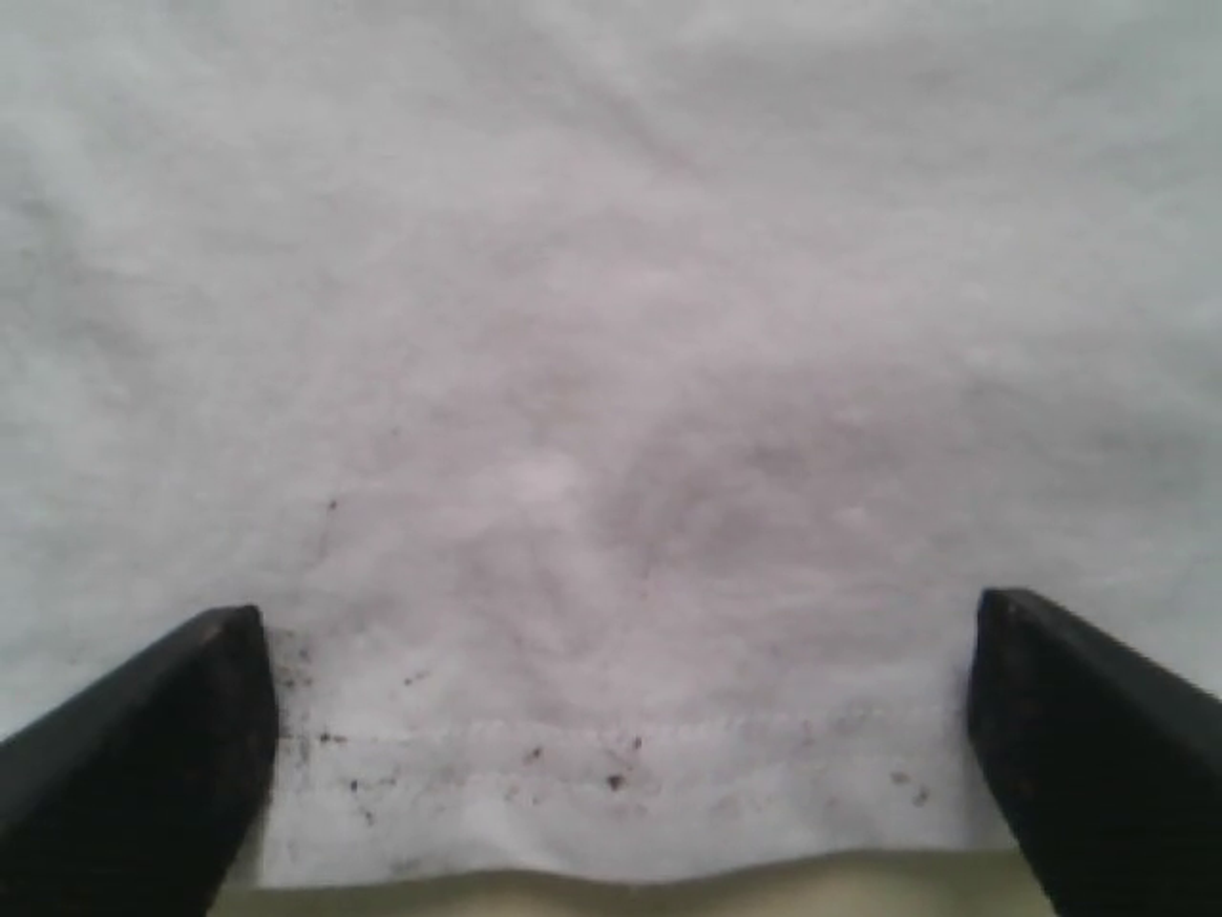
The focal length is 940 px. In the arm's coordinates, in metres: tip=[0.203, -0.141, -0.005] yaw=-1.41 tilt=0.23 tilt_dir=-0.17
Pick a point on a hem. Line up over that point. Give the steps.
Hem: pixel (611, 831)
Going straight down, the gripper lands at: (618, 655)
Offset right in the image ≈ -0.001 m
Offset up in the image ≈ -0.021 m
Image right, in the arm's axes = (cos(yaw), sin(yaw)) = (cos(-1.41), sin(-1.41)) = (0.160, -0.987)
Image up, in the arm's axes = (-sin(yaw), cos(yaw)) = (0.987, 0.160)
Move = offset right * image right + offset up * image up = -0.001 * (0.160, -0.987) + (-0.021) * (0.987, 0.160) = (-0.021, -0.002) m
Target = tip + move = (0.203, -0.141) + (-0.021, -0.002) = (0.182, -0.143) m
Distance to move = sqrt((-0.021)^2 + (-0.002)^2) = 0.021 m
Already lined up (within 0.02 m)? 0.021 >= 0.02, so no
